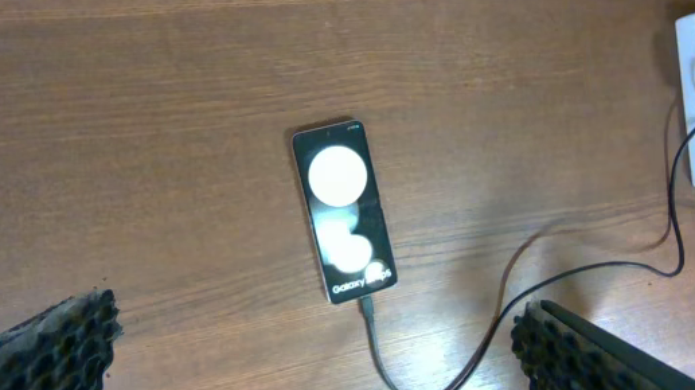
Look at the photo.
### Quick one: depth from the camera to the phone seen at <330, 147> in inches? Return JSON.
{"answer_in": 16}

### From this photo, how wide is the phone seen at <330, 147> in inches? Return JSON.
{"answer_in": 3}

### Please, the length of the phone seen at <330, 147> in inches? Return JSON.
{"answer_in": 6}

